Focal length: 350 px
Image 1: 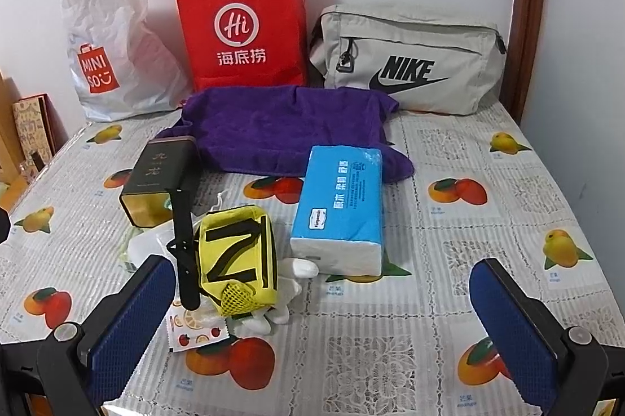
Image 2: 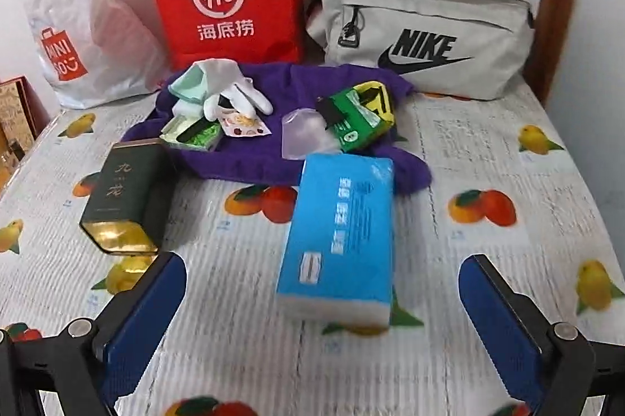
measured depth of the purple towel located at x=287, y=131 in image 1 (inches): 22.5
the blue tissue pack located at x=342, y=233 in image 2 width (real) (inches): 3.4
